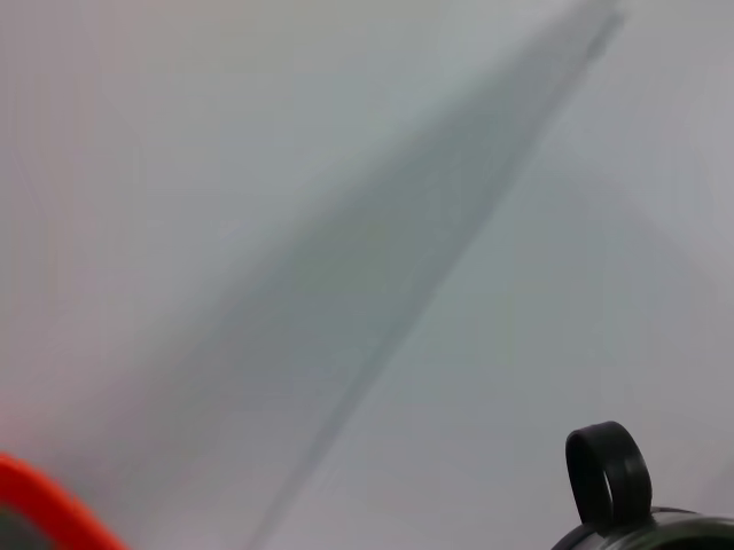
**Judge whether the orange clip near [40, 509] lies more than 300 millimeters away from the camera. Return a boolean.**
true

**What's the camera depth reading for the spot at [36, 174] in millimeters? Roughly is fine. Digits only.**
341

**Given 1000 millimeters, is the spot at [728, 140] nearer the camera than that? Return a boolean.**
true

